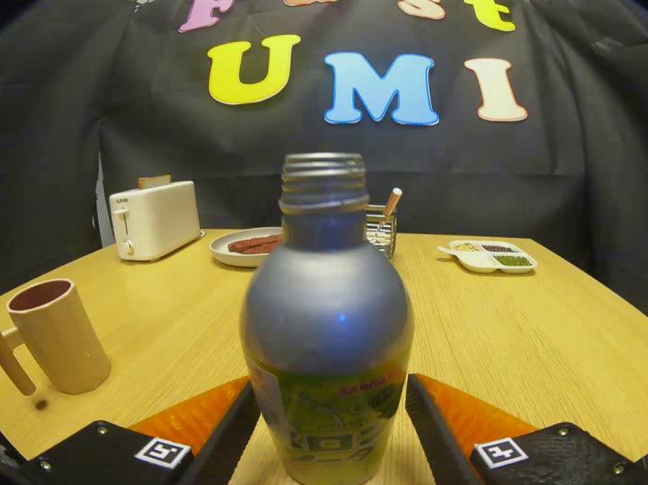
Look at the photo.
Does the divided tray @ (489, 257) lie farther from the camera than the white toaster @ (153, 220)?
No
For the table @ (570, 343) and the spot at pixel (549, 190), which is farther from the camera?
spot at pixel (549, 190)
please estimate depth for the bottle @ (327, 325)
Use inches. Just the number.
3.2
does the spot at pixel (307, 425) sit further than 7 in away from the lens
No
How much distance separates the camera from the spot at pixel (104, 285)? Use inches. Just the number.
17.2
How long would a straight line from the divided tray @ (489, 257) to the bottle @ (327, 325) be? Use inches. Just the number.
18.1
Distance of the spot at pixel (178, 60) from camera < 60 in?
Yes
